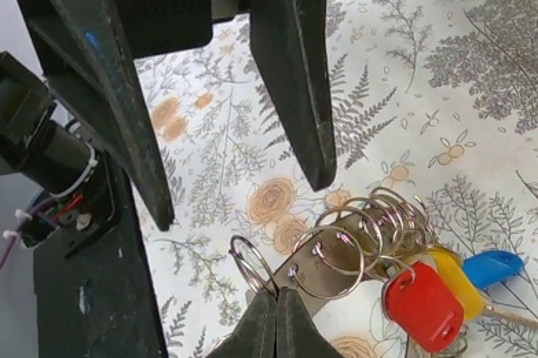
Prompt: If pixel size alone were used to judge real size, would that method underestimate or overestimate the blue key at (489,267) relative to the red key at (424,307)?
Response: underestimate

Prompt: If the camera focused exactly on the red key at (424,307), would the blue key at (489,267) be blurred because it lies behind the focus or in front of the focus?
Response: behind the focus

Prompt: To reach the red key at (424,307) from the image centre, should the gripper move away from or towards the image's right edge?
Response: towards

